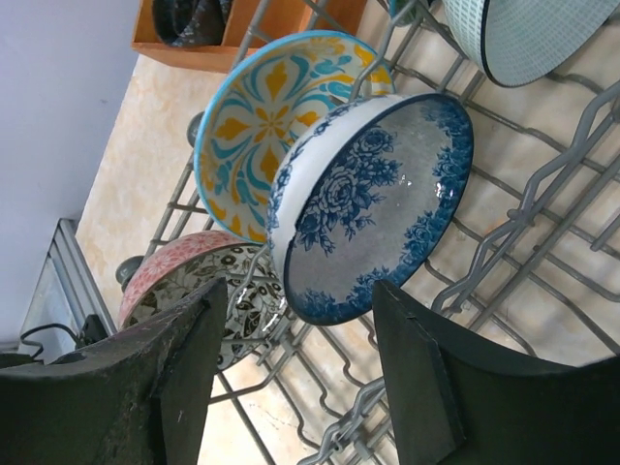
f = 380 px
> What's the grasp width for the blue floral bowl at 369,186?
10.5 cm
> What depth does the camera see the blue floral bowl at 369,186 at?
22.0 cm
